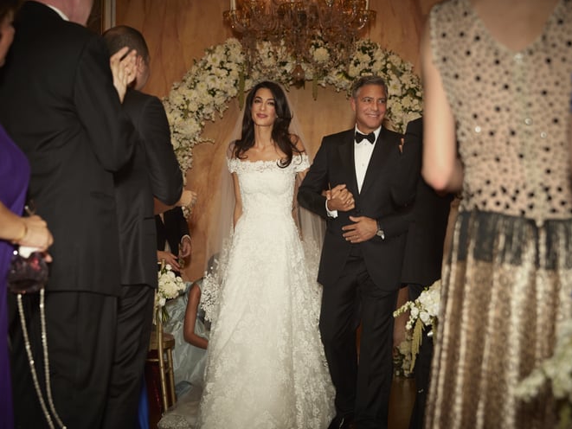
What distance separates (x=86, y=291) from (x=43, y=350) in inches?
11.9

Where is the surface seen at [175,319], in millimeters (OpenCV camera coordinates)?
(-944, 896, 5863)

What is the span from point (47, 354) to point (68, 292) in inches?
10.1

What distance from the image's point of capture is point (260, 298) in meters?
4.67

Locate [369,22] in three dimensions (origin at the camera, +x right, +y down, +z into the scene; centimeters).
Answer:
(80, -184, 664)

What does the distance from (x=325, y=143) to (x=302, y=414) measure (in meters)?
1.90

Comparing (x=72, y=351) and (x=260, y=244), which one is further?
(x=260, y=244)

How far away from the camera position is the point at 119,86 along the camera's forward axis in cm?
300

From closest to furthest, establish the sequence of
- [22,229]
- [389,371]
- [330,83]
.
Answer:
1. [22,229]
2. [389,371]
3. [330,83]

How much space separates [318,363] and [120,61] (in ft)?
8.44

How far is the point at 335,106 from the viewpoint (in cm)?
685

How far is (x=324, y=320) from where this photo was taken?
4.74 m

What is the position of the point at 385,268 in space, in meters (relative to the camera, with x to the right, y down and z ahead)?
(0.66, 0.36, 4.57)

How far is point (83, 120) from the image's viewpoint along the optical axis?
2.70 metres

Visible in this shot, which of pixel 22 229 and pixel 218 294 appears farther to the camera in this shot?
pixel 218 294

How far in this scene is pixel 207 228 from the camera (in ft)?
23.3

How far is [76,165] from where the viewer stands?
2.76m

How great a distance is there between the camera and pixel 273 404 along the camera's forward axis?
4.35m

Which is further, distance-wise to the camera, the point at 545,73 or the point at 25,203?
the point at 25,203

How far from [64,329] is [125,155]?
75 centimetres

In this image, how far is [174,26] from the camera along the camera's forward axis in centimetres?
698

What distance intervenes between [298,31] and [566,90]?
4.17 m

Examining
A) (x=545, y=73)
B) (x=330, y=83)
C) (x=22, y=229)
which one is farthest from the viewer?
(x=330, y=83)
